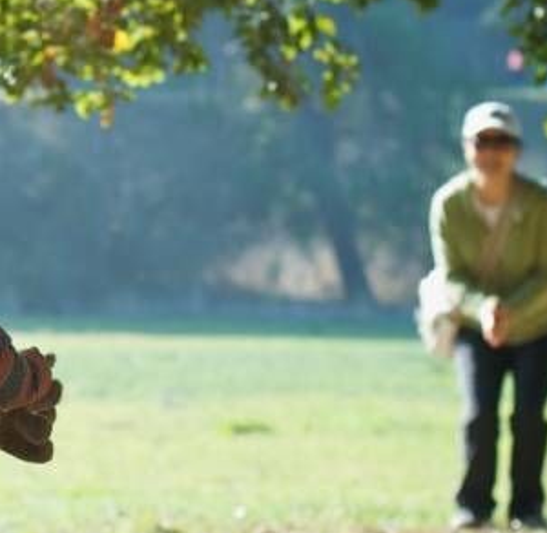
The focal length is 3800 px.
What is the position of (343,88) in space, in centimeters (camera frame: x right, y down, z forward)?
(32, -80, 1720)

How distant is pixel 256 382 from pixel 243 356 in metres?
9.91

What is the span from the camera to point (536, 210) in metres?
19.3

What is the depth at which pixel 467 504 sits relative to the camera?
67.6ft

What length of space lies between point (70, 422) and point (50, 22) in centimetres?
2222

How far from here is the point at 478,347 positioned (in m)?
19.7

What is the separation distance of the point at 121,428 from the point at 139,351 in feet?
77.5

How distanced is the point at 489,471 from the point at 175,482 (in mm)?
7673

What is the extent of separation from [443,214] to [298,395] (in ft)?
82.4

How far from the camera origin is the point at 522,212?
19253 millimetres

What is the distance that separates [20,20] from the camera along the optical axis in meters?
16.0

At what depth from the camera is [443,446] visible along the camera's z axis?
3363cm

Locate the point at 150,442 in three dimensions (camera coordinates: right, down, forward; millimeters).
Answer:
(-1106, 1582, 34134)

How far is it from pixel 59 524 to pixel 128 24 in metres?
6.90

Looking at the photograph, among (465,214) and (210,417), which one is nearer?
(465,214)

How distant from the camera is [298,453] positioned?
31902 millimetres

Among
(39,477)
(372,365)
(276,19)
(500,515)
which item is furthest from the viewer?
(372,365)

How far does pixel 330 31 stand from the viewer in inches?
635

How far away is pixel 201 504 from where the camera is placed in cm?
2497

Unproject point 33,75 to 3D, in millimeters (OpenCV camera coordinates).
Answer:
(-1008, -801, 15967)

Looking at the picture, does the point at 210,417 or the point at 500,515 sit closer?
the point at 500,515

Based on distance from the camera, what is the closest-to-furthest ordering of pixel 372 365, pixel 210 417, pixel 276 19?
pixel 276 19 < pixel 210 417 < pixel 372 365

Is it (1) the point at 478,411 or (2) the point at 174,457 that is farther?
(2) the point at 174,457
